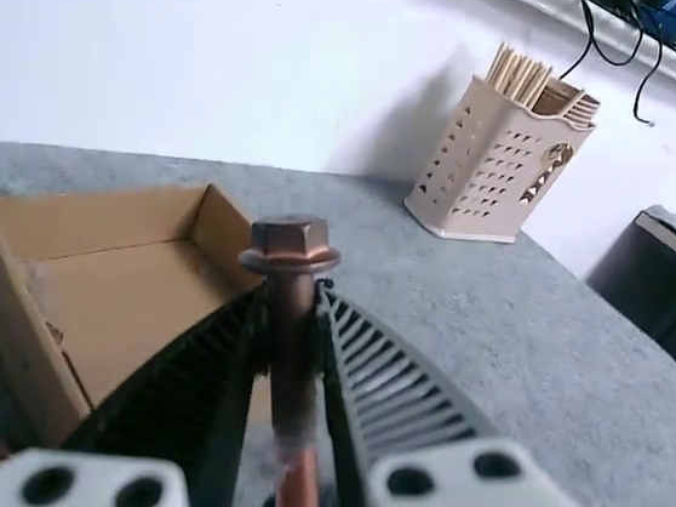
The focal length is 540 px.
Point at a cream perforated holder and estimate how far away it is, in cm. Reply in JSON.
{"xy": [503, 172], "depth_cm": 59.0}
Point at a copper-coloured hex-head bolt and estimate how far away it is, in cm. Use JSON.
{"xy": [288, 337], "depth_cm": 12.2}
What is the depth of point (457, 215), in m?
0.599
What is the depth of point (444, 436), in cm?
8.2
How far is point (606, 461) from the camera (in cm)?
38.9
